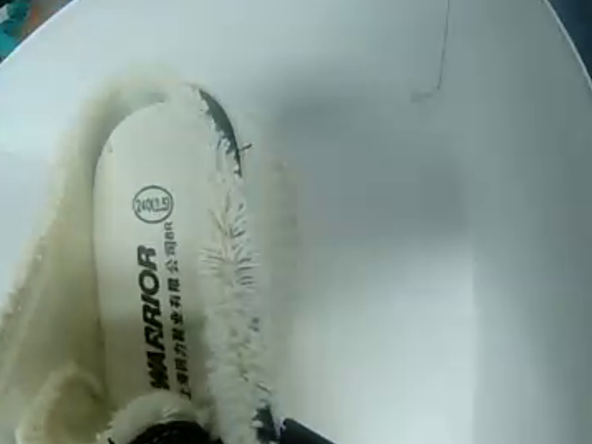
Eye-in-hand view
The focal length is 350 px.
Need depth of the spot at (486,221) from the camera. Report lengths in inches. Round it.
7
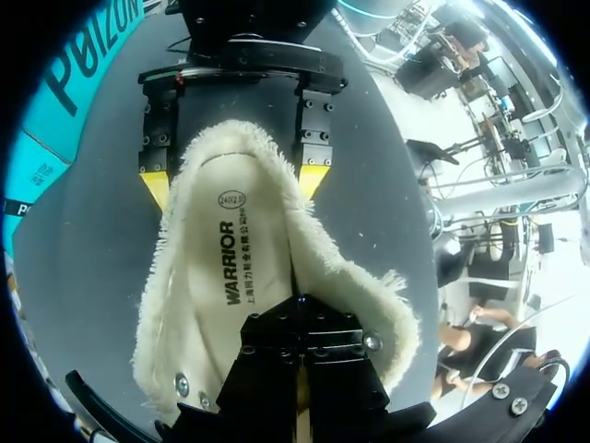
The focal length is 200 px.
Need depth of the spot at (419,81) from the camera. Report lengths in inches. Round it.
47
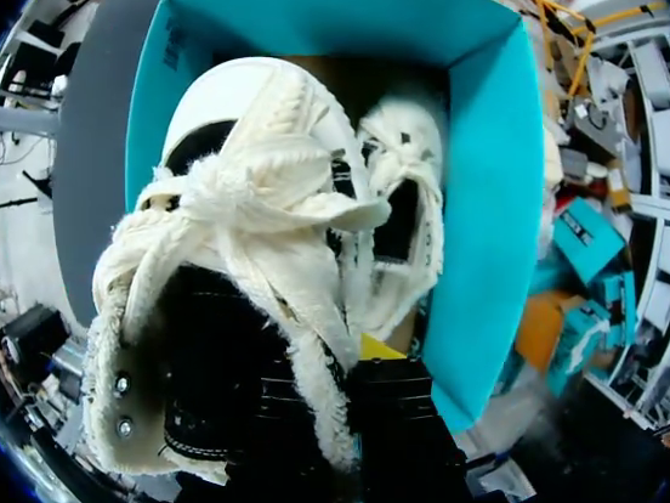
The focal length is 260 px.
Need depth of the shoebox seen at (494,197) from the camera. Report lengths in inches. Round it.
7
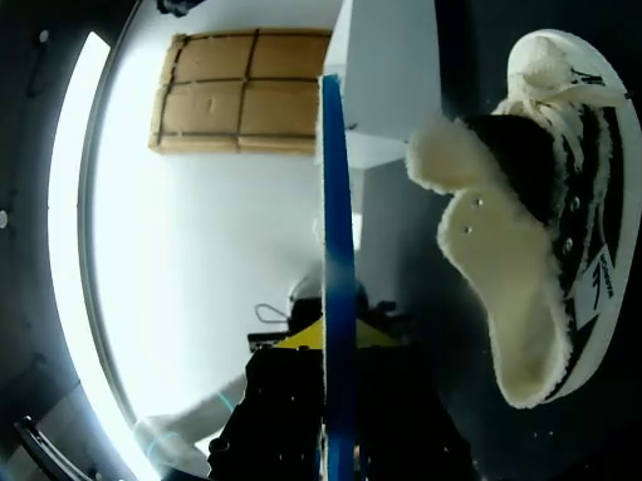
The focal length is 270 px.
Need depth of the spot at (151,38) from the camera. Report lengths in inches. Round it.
50
